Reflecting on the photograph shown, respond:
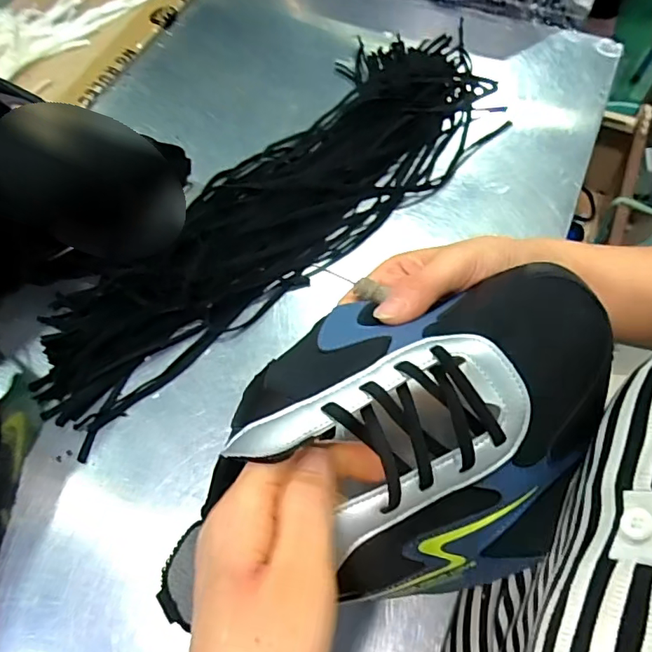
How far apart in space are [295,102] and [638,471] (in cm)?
47.8

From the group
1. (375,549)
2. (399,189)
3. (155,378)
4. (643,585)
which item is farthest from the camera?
(399,189)

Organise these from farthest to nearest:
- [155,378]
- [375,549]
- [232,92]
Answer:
1. [232,92]
2. [155,378]
3. [375,549]

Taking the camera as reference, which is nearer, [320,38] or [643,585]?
[643,585]

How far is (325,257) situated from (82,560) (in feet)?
0.964

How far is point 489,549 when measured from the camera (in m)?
0.231

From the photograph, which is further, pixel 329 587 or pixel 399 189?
pixel 399 189

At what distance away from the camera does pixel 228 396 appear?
0.399 m

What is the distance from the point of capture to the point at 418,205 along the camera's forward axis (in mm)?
472

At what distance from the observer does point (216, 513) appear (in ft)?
0.651

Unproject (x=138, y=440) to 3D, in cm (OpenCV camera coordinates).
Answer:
(-14.2, 8.7, 38.8)

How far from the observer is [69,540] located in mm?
360

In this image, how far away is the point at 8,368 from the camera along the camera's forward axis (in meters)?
0.420

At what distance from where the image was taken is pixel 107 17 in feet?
1.969

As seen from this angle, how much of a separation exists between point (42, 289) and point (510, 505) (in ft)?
1.359

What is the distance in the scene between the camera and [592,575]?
18.8 centimetres

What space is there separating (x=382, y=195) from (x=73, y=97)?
36.0 centimetres

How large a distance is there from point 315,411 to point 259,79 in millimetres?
458

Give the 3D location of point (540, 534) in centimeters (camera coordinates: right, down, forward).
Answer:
(9.8, 9.5, 23.4)

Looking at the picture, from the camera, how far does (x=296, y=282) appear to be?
43.6 cm

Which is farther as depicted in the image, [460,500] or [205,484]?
[205,484]

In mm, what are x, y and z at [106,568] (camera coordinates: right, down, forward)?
(-150, 166, 351)
